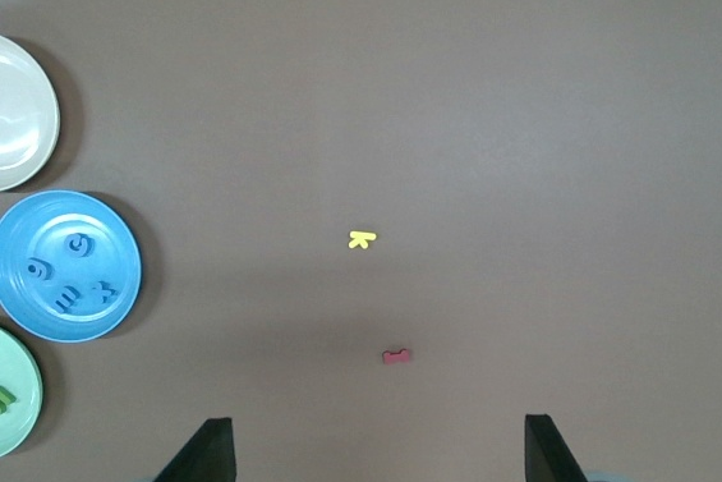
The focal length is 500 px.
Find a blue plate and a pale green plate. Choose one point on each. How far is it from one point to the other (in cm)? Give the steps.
Blue plate: at (69, 252), depth ≈ 64.8 cm
Pale green plate: at (21, 382), depth ≈ 65.8 cm
Offset in the image plane ≈ 19.0 cm
Depth offset = 65.8 - 64.8 = 1.0 cm
Straight-line distance = sqrt(offset in the image plane^2 + depth offset^2) = sqrt(19.0^2 + 1.0^2) = 19.0 cm
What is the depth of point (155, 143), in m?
0.64
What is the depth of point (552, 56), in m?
0.61
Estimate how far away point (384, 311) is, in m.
0.65
